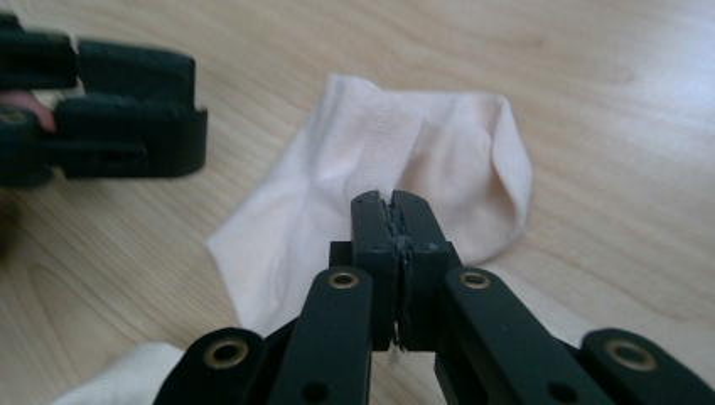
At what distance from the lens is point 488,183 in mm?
138

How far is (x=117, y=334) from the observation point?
0.135 m

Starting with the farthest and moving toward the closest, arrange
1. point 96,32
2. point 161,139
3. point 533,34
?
point 96,32 > point 533,34 > point 161,139

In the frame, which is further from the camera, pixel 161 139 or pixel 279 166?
pixel 279 166

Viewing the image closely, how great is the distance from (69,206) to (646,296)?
9.11 inches

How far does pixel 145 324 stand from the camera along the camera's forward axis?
13.5 cm

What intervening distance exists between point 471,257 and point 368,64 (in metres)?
0.109

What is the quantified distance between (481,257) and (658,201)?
0.228 feet

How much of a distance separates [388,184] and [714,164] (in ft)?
0.415

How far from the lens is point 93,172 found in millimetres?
108

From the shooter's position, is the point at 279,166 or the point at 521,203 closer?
the point at 521,203

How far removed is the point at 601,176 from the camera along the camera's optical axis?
0.141 m

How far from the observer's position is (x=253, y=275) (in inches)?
5.43

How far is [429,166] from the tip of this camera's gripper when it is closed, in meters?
0.033

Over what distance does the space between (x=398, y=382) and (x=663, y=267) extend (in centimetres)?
9.7

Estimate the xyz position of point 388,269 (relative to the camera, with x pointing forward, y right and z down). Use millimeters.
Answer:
(77, 7, 14)

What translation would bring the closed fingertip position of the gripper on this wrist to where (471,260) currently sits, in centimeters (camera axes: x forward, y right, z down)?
(1.6, 3.1, 1.4)

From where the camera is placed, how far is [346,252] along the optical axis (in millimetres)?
85

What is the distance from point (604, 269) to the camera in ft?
0.410

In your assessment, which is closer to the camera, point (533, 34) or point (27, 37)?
point (27, 37)

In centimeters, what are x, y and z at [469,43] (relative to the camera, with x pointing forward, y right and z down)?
(18.2, 5.6, -7.9)

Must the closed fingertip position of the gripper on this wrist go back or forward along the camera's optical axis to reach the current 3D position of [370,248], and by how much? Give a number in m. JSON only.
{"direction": "back", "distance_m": 0.035}

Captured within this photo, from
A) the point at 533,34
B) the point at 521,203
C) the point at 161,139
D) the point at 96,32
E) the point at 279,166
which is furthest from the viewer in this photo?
the point at 96,32

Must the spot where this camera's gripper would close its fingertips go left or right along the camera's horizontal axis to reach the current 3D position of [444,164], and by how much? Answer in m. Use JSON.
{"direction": "right", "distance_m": 0.023}

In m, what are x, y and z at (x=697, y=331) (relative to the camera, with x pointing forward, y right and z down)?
(0.113, 0.106, 0.040)

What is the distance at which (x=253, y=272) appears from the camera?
0.139 meters
